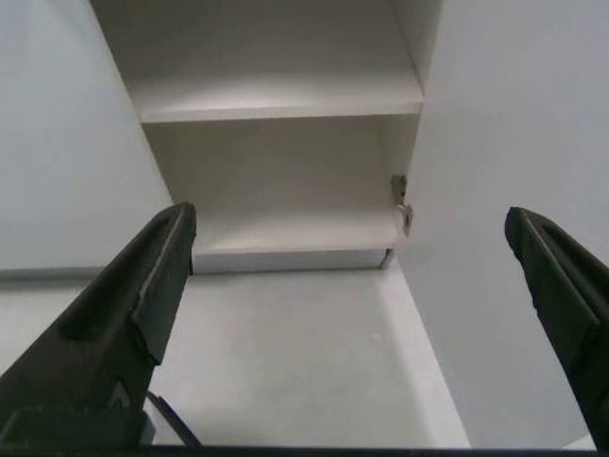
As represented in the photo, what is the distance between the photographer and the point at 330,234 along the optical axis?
0.751 m

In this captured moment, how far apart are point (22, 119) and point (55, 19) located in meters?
0.165

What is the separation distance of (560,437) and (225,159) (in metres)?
0.723

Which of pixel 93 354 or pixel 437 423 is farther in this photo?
pixel 437 423

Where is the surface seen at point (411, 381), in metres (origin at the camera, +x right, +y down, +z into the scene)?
(0.180, 0.255, 0.680)

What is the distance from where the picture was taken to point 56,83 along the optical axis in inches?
20.07

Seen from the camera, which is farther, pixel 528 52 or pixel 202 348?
pixel 202 348

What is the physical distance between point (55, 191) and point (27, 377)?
68.6 centimetres

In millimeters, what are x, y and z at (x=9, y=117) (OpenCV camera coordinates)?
(-380, -144, 547)

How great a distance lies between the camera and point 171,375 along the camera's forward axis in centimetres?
72.5

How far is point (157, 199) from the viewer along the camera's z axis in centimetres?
65.8

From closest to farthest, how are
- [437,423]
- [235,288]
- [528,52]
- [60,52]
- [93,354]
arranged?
[93,354], [528,52], [60,52], [437,423], [235,288]

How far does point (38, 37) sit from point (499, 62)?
0.479 m

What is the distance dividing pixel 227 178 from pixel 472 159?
0.535 metres

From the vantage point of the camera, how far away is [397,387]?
2.219ft

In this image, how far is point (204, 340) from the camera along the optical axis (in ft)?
2.487

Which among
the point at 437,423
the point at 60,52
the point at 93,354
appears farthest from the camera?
the point at 437,423

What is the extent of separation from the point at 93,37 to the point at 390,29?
43.3 cm

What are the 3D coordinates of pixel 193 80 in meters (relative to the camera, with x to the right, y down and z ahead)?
(-0.155, -0.209, 0.588)

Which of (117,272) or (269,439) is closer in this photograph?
(117,272)

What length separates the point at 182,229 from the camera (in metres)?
0.117

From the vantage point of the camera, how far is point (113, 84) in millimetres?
513

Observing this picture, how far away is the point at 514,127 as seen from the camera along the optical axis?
12.85 inches
